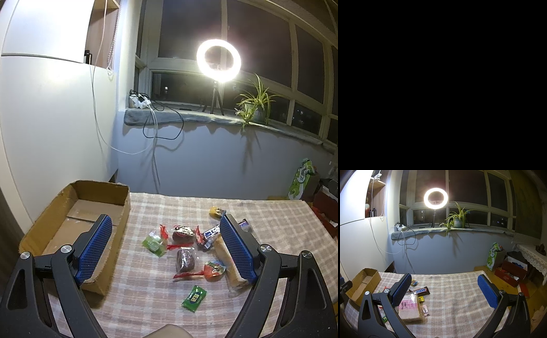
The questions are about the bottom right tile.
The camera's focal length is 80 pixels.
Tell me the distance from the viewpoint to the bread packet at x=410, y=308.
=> 193 mm.
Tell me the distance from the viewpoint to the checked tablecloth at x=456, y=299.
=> 278 mm.
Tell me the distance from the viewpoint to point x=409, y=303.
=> 209 mm.
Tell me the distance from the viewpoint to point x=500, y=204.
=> 1248 mm.
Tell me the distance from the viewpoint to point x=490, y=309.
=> 205 mm.
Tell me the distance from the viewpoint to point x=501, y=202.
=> 1230 mm.
